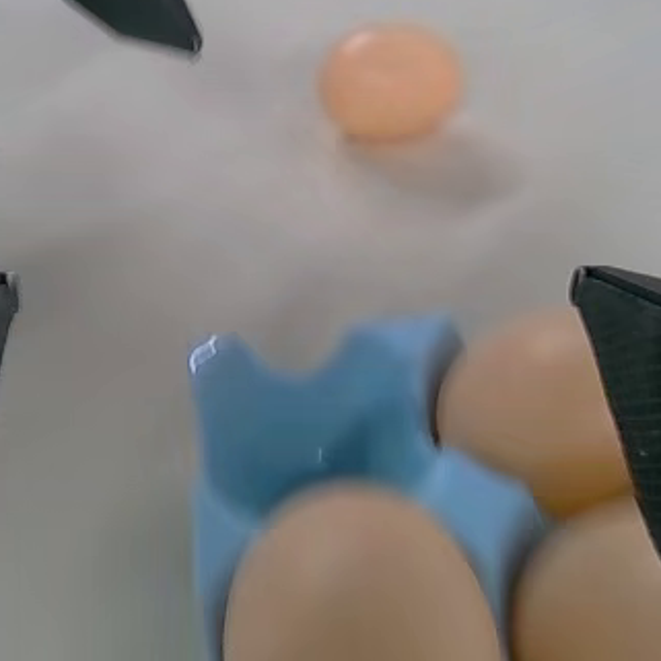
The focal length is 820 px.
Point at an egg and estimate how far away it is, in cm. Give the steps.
Location: (359, 622)
Edge pixels: (227, 605), (486, 605)
Apparent size = 486 - 227 = 259 px
Physical size ≈ 4.5 cm
Depth = focal length * physical size / apparent size = 820 * 4.5 / 259 = 14.2 cm
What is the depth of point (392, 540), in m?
0.14
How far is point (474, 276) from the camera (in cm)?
25.4
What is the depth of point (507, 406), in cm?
17.3
